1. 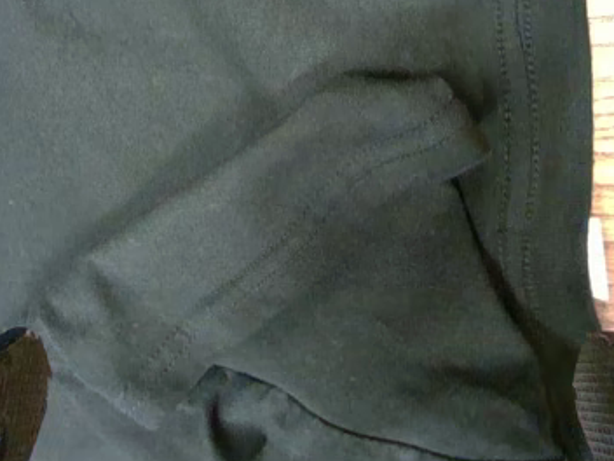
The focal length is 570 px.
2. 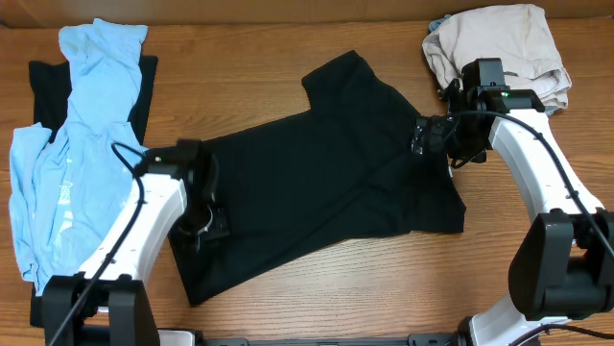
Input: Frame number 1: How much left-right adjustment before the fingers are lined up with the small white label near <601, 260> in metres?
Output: right: 0.090
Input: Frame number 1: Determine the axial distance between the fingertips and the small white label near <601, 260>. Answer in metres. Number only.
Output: 0.074
